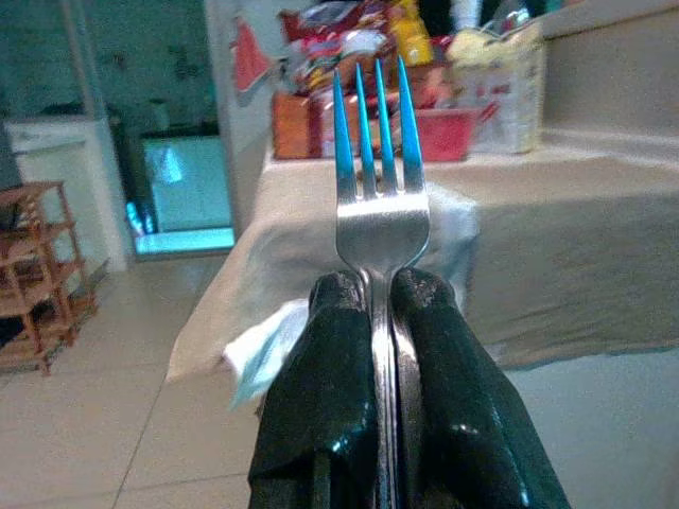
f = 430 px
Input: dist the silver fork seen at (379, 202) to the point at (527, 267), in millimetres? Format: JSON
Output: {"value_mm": 398}
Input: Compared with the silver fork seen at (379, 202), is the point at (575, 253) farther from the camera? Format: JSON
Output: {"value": true}
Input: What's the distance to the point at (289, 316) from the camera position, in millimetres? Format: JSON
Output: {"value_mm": 428}
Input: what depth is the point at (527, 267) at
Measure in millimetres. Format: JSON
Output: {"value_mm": 468}
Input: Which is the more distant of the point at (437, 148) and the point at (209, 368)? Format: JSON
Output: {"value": "point at (437, 148)"}
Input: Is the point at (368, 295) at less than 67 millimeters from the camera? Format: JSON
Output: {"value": false}
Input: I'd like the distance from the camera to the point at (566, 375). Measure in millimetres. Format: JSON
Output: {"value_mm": 551}
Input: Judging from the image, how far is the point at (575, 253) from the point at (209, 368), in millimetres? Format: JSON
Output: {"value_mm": 397}
